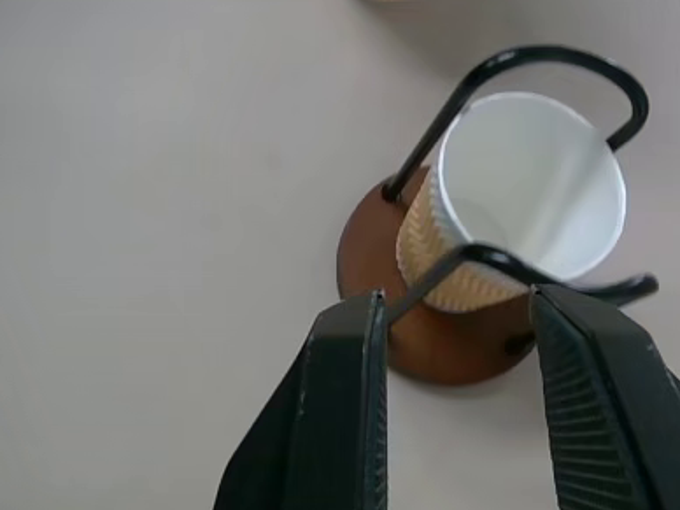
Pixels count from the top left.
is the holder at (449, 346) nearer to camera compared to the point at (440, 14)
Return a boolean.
True

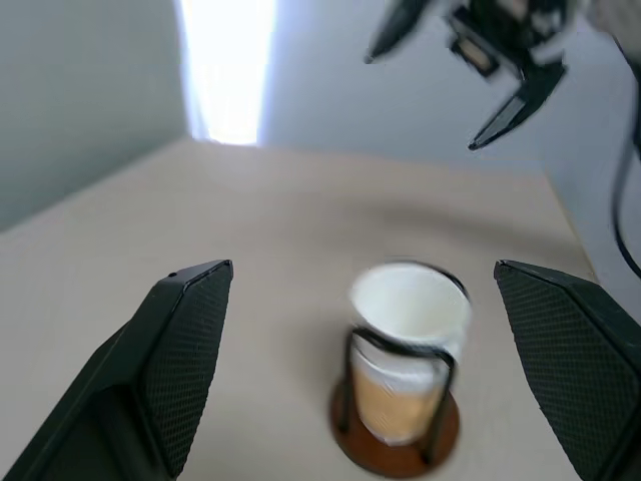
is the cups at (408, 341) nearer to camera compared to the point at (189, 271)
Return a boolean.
False

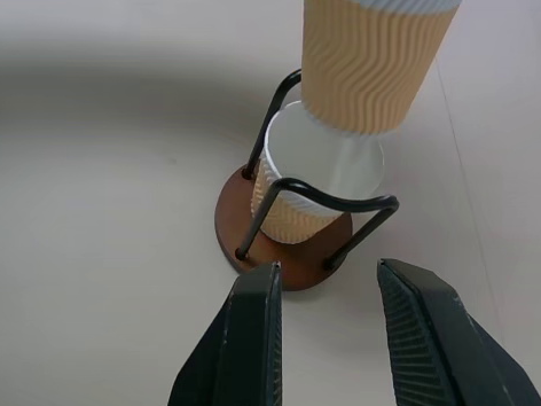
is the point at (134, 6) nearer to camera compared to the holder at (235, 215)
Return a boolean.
False

